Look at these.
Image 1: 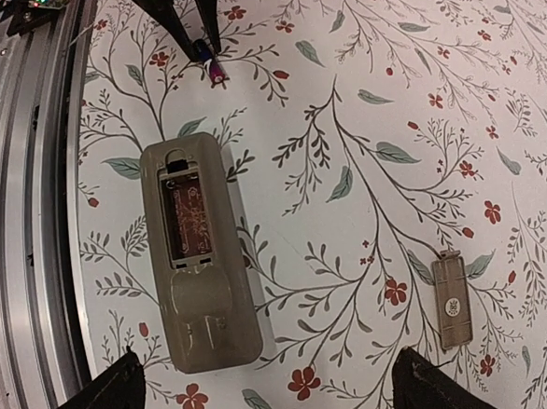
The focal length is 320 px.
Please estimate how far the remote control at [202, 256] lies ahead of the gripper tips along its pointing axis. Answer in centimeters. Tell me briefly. 6.9 cm.
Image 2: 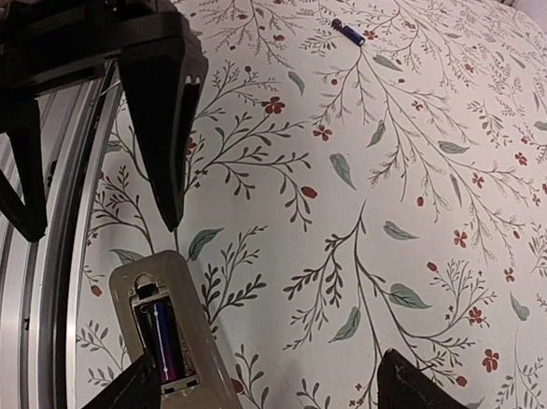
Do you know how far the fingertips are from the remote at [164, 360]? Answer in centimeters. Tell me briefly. 8.1 cm in a straight line.
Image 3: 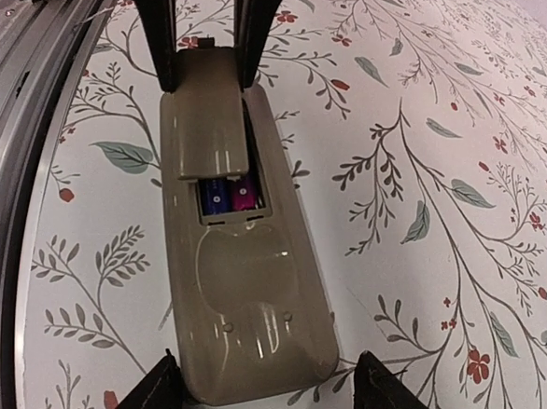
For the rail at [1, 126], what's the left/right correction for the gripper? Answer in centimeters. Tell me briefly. 15.3 cm to the left, approximately.
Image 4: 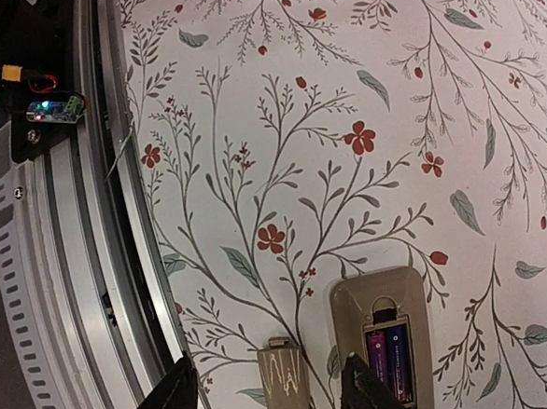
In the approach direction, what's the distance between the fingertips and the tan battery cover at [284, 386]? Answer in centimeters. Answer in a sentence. It's 3.7 cm.
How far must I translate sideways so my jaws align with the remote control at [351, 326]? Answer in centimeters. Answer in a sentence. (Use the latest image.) It's 4.1 cm to the right.
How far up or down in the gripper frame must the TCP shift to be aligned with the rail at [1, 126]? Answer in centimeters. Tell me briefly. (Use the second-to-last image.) About 7.2 cm up.
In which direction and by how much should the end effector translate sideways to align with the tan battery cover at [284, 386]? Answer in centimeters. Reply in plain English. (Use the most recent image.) Roughly 1.0 cm to the right for the tan battery cover at [284, 386].
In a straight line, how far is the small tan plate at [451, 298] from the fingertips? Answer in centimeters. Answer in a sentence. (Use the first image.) It measures 13.4 cm.
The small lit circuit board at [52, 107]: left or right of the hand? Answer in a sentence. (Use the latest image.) The answer is left.
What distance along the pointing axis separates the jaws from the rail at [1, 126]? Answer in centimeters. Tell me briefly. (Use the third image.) Around 8.2 cm to go.
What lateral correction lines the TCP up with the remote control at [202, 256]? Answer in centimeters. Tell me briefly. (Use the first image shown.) About 3.2 cm to the left.
